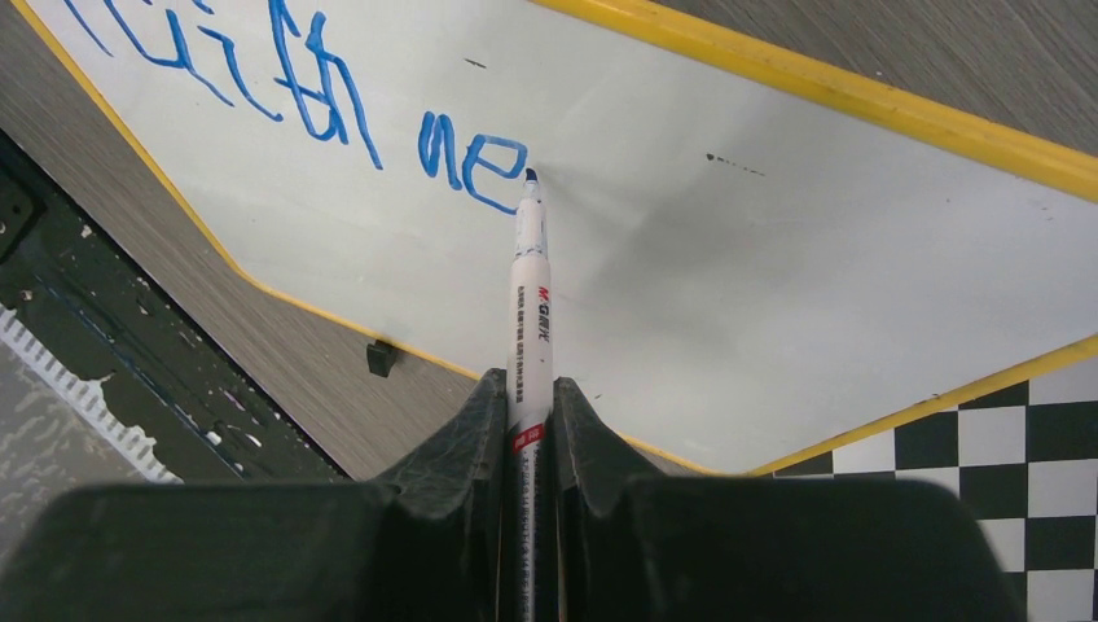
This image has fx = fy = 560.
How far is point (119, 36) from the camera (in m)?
0.187
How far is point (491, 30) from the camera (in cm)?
12.9
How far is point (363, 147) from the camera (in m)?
0.191
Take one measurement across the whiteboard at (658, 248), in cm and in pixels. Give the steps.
Physical span ≈ 33.5 cm
Edge pixels: (50, 31), (998, 370)
Span in pixels = √((998 − 50)² + (370 − 31)²) = 1007 px
